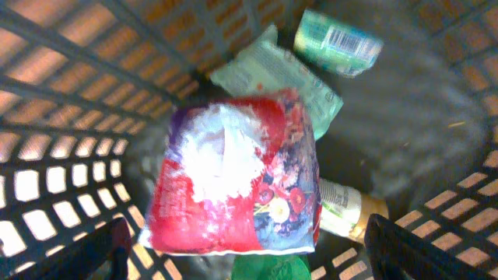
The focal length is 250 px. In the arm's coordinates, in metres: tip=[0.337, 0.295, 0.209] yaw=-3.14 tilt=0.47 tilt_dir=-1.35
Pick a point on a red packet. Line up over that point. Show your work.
Red packet: at (234, 179)
Spot straight below the gripper: (260, 193)
Error right in the image ≈ -0.018 m
Error up in the image ≈ 0.008 m
Image right, in the arm's axes = (cos(yaw), sin(yaw)) = (cos(-3.14), sin(-3.14)) = (-1.000, -0.002)
Image up, in the arm's axes = (-sin(yaw), cos(yaw)) = (0.002, -1.000)
Move = error right * image right + error up * image up = -0.018 * (-1.000, -0.002) + 0.008 * (0.002, -1.000) = (0.018, -0.008) m
Goal = tip + move = (0.337, 0.295) + (0.018, -0.008) = (0.355, 0.287) m
Distance to move = sqrt(0.018^2 + (-0.008)^2) = 0.01970 m
Lined up before the move (within 0.02 m)? 0.01970 < 0.02, so yes
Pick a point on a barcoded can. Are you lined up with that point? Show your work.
Barcoded can: at (338, 42)
Spot straight below the gripper: (260, 193)
Error right in the image ≈ 0.064 m
Error up in the image ≈ 0.123 m
Image right, in the arm's axes = (cos(yaw), sin(yaw)) = (cos(-3.14), sin(-3.14)) = (-1.000, -0.002)
Image up, in the arm's axes = (-sin(yaw), cos(yaw)) = (0.002, -1.000)
Move = error right * image right + error up * image up = 0.064 * (-1.000, -0.002) + 0.123 * (0.002, -1.000) = (-0.064, -0.123) m
Goal = tip + move = (0.337, 0.295) + (-0.064, -0.123) = (0.273, 0.172) m
Distance to move = sqrt((-0.064)^2 + (-0.123)^2) = 0.139 m
Lined up (within 0.02 m)? 0.139 >= 0.02, so no
